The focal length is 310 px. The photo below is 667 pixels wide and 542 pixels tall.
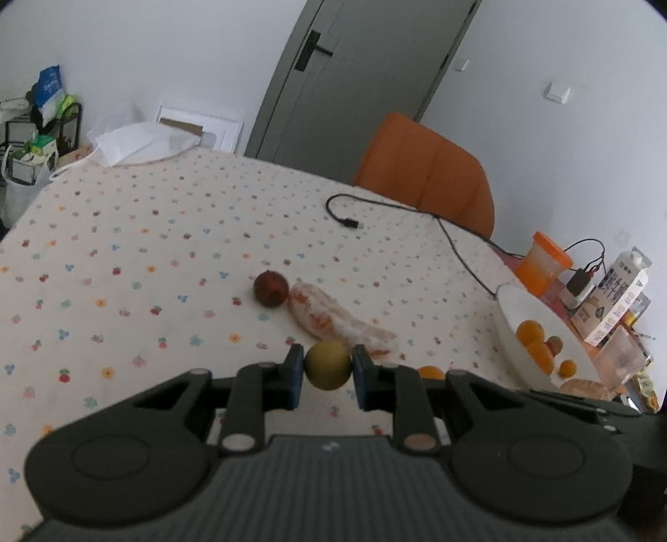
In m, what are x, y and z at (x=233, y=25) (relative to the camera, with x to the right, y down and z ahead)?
(-0.463, -1.205, 1.058)

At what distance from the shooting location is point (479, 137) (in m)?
1.203

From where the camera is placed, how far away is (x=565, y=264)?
45.8 centimetres

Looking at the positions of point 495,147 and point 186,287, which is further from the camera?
point 495,147

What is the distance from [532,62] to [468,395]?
60.22 inches

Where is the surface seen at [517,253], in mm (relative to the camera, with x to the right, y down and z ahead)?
(696, -92, 1003)

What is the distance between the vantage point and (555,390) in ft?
0.694

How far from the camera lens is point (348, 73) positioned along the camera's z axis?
1.357 metres

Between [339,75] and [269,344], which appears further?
[339,75]

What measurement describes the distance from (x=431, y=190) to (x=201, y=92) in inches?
48.34

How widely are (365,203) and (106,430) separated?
0.458m

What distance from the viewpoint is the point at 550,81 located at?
825mm

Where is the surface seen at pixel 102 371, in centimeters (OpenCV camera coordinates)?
(-11.6, 4.8, 12.1)

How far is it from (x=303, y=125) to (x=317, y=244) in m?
1.424

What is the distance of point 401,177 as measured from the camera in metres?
0.722

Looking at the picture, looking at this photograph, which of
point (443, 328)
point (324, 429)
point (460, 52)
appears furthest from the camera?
point (460, 52)

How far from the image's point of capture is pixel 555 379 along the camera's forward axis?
289 millimetres

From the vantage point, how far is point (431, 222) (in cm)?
55.0

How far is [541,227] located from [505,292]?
0.814 m

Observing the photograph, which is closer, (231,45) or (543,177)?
(543,177)

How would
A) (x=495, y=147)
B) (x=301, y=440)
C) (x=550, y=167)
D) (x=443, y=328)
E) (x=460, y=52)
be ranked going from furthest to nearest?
1. (x=460, y=52)
2. (x=495, y=147)
3. (x=550, y=167)
4. (x=443, y=328)
5. (x=301, y=440)

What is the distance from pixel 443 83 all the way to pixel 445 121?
11.41 inches

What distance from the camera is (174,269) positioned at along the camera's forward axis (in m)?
0.200
